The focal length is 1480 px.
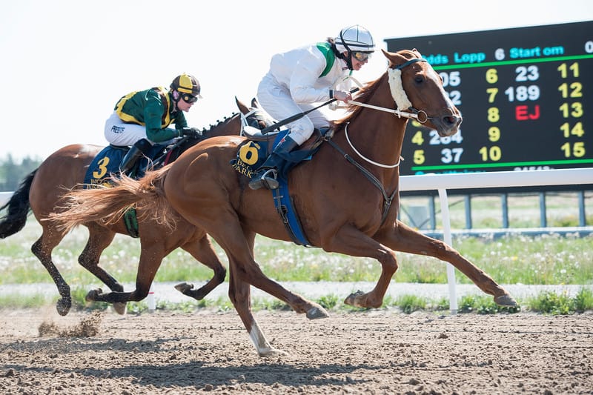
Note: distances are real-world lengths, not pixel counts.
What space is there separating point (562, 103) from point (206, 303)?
500 centimetres

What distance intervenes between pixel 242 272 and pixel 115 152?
3.46m

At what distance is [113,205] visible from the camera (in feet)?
37.1

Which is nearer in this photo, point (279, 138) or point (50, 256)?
point (279, 138)

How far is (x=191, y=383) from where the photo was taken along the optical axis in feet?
27.4

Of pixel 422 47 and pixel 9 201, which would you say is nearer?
pixel 9 201

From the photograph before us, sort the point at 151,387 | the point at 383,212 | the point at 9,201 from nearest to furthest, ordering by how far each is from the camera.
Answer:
the point at 151,387 → the point at 383,212 → the point at 9,201

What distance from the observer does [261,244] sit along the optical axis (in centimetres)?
2862

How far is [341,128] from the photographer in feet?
34.1

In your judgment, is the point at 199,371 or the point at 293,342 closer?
the point at 199,371

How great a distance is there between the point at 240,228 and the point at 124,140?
3.22m

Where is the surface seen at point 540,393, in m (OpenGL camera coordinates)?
(1.19, -0.96, -7.25)

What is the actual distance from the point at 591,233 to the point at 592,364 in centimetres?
1240

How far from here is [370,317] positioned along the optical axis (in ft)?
43.4

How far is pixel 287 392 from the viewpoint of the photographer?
771 cm

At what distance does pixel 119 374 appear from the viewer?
29.7ft

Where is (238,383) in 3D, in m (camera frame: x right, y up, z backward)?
(-0.33, -1.04, -8.28)

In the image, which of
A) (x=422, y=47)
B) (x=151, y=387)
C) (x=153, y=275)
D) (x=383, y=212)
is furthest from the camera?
(x=422, y=47)

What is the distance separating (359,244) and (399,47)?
924 centimetres

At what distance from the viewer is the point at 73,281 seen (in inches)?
703

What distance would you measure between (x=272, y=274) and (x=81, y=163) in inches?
183

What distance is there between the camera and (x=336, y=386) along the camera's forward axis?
784cm

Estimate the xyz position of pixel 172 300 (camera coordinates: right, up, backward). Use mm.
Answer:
(-1335, -1108, -15937)
